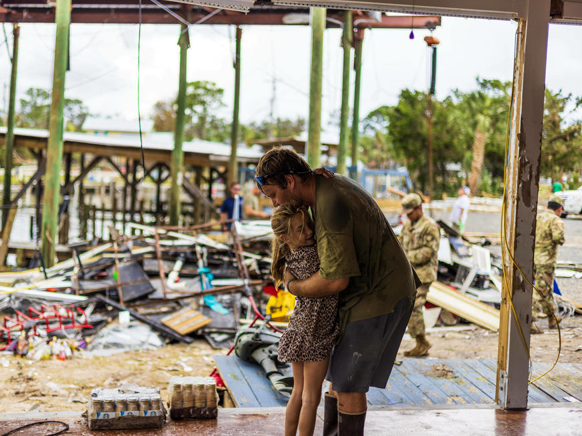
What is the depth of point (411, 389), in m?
4.62
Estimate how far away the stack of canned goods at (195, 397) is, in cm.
380.1
